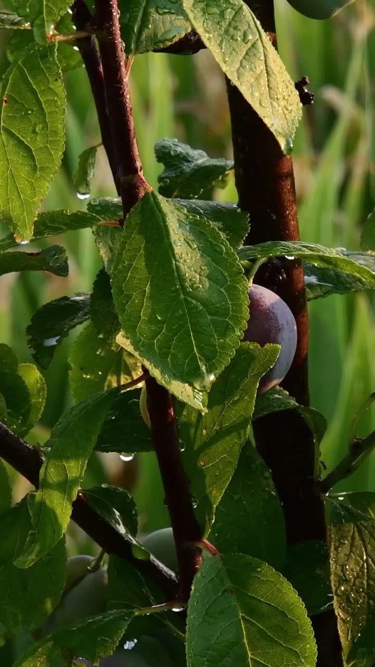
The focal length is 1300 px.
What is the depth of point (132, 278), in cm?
38.7
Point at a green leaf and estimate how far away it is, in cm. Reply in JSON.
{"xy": [178, 292], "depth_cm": 37.9}
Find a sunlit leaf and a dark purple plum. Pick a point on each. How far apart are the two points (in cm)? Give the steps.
Sunlit leaf: at (222, 427), depth ~ 43.5 cm
Dark purple plum: at (272, 331), depth ~ 46.6 cm
Difference across the image ~ 3.7 cm
Depth difference = 46.6 - 43.5 = 3.1 cm
Total distance = sqrt(difference across the image**2 + depth difference**2) = sqrt(3.7**2 + 3.1**2) = 4.8 cm
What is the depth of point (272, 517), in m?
0.463
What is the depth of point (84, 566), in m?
0.551
